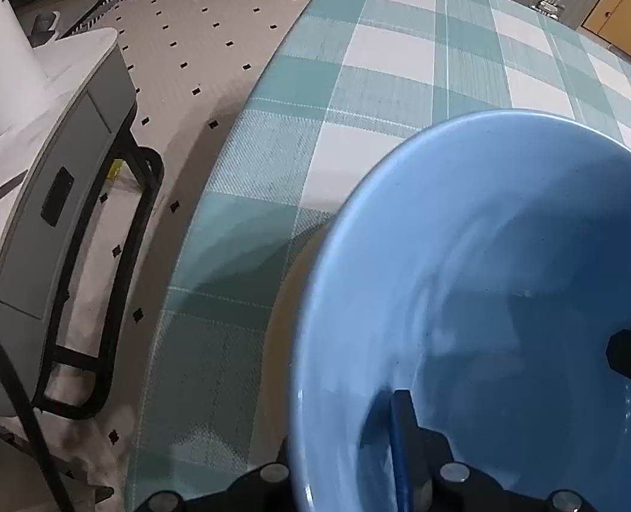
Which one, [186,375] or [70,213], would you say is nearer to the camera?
[186,375]

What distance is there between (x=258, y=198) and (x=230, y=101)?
29.03 inches

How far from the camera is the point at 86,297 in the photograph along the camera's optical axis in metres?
0.632

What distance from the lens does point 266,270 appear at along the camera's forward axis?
0.643ft

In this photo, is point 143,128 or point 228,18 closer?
point 143,128

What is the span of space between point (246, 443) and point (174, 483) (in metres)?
0.046

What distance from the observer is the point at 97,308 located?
2.049 feet

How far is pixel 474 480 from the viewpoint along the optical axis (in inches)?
2.50

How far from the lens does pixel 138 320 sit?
2.025ft

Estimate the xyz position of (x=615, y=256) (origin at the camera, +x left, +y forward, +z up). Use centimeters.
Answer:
(-12.2, 11.5, 0.4)

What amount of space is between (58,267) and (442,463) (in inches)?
20.70

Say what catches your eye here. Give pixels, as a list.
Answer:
- grey side cart (39, 197)
- plate (285, 328)

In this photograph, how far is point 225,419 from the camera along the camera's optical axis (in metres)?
0.164

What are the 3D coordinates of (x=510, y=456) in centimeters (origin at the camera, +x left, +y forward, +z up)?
(-8.2, 12.3, -8.5)

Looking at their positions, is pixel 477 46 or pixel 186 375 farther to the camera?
pixel 477 46

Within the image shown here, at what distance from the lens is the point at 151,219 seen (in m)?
0.699

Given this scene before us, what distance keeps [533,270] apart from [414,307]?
0.192 feet

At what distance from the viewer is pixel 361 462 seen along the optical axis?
86 mm
